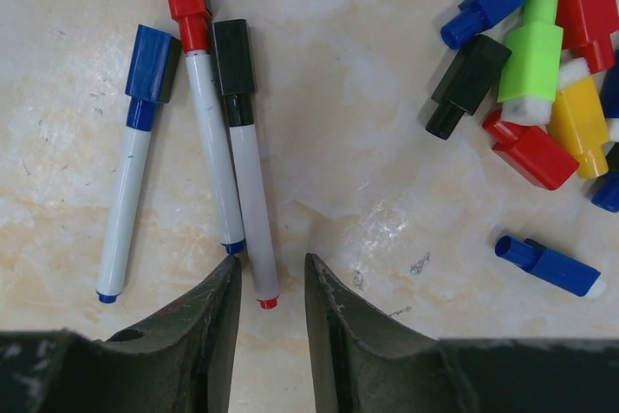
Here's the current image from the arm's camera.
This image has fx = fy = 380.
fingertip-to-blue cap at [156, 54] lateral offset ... left 3.7 centimeters
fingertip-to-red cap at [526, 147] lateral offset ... right 8.7 centimeters
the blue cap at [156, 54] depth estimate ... 12.0 centimeters
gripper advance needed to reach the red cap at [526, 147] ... 1.8 centimeters
